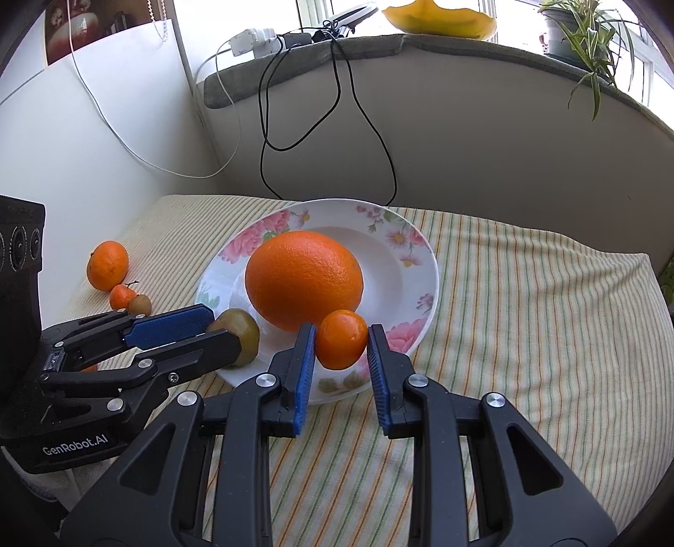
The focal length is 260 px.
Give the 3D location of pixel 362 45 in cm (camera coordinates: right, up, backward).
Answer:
(3.6, 32.8, -27.9)

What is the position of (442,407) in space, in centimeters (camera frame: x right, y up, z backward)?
(3.1, -4.2, -6.4)

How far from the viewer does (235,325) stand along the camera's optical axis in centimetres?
13.8

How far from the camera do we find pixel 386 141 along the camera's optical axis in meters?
0.392

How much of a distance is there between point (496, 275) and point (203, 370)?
215 millimetres

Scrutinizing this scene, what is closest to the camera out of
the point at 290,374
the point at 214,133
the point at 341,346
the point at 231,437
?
the point at 231,437

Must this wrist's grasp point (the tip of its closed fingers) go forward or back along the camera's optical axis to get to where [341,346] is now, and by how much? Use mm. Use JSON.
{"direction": "back", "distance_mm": 22}

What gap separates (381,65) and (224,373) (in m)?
0.417

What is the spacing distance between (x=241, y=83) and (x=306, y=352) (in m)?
0.505

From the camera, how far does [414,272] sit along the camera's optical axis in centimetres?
17.2

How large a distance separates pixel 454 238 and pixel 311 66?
34.8 centimetres

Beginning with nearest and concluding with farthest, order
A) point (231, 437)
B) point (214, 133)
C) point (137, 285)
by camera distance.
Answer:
point (231, 437)
point (137, 285)
point (214, 133)

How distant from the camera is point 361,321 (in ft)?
0.381

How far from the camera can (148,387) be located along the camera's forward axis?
0.235 ft

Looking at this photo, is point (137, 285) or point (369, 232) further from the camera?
point (137, 285)

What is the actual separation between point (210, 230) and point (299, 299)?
8.51 inches

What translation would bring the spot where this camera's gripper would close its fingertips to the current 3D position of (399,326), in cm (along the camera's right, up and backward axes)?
(3.5, 0.1, -1.9)

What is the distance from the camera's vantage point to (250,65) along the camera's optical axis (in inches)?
13.83

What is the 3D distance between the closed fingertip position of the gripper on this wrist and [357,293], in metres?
0.029

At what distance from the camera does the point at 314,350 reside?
0.351 feet

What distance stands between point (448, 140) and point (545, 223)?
0.796 ft

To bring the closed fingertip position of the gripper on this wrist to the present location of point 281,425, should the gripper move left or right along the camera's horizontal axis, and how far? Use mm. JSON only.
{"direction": "left", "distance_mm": 18}

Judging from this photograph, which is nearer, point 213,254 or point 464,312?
point 464,312

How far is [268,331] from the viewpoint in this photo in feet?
0.590

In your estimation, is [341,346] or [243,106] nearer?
[341,346]

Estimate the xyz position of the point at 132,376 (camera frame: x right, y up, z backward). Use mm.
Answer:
(-79, -42, -69)

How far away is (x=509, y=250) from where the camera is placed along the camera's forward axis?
0.200 m
